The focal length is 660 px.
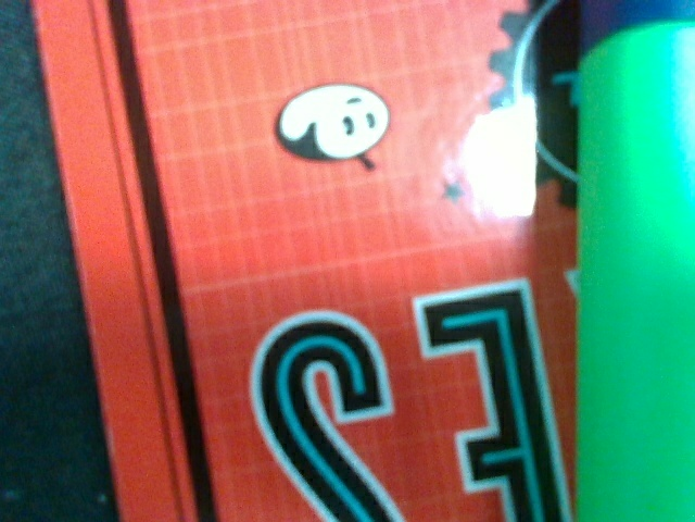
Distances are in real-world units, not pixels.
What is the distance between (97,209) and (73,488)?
1.35 inches

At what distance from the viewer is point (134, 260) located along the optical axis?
2.45 inches

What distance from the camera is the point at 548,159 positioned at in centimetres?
6.3

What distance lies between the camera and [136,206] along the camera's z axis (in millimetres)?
62

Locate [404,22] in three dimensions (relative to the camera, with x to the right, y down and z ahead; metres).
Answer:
(0.005, -0.023, 0.063)

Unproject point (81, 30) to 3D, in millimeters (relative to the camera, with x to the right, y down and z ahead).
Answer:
(-25, -22, 62)

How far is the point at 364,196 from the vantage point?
0.062 m

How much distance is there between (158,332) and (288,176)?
19mm

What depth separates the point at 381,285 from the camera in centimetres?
6.2

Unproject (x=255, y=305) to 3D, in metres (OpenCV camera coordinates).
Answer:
(-0.009, 0.004, 0.062)

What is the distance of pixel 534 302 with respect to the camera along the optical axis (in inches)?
2.47

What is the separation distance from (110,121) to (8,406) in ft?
0.120

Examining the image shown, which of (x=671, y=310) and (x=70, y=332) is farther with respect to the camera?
(x=70, y=332)

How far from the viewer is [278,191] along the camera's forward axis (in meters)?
0.062

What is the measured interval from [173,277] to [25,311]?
2.5cm

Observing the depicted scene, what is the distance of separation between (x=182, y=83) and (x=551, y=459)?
0.049m

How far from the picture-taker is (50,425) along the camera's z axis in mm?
76

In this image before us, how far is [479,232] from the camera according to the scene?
0.063 meters
